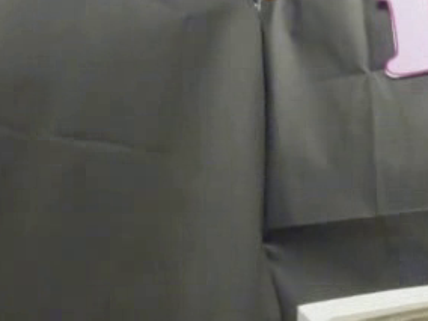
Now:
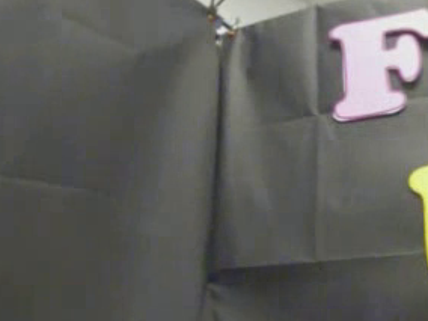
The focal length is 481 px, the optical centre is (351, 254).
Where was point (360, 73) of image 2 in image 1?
[411, 31]
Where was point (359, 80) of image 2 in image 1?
[410, 38]
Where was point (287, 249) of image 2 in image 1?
[346, 206]
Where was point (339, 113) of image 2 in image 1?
[392, 70]
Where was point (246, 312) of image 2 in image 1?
[303, 271]
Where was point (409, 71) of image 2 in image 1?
out of view
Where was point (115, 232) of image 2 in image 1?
[171, 193]
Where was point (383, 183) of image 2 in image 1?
out of view
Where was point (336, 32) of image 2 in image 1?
out of view
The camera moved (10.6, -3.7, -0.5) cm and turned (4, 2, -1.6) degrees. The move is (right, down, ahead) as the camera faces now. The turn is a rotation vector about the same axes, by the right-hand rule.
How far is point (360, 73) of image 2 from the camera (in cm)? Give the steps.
In image 1: (411, 31)
Lens distortion: too large to triangulate
Estimated depth: about 119.5 cm
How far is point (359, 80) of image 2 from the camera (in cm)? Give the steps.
In image 1: (410, 38)
Lens distortion: too large to triangulate
Estimated depth: about 119.3 cm
